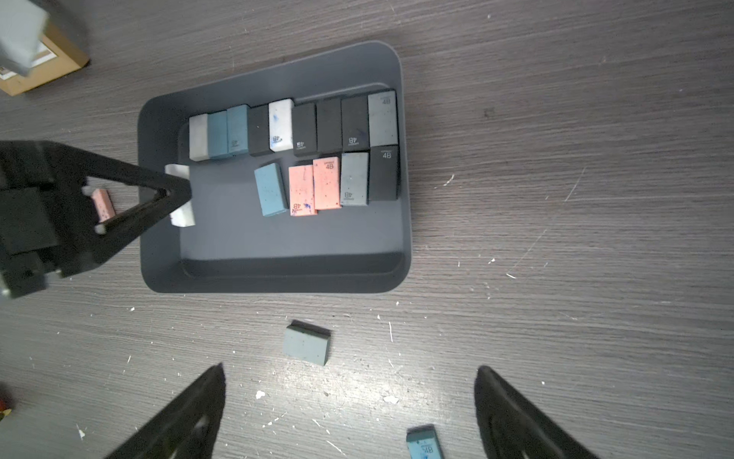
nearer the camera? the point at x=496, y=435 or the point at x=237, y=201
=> The point at x=496, y=435
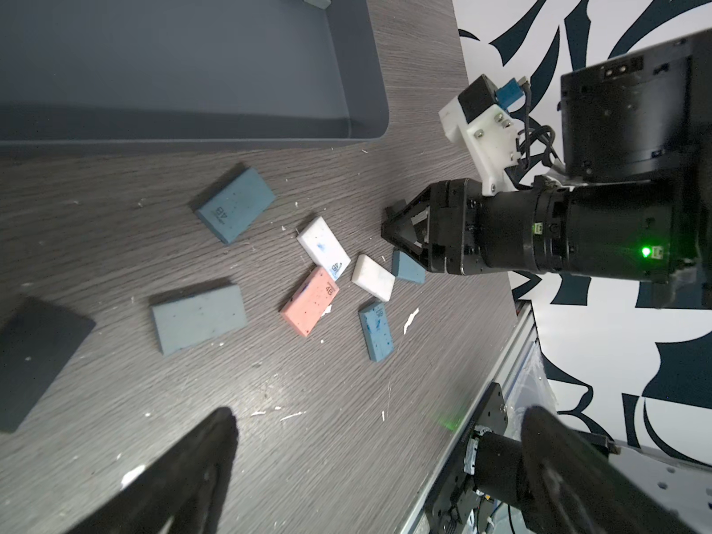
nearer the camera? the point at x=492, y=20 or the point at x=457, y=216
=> The point at x=457, y=216
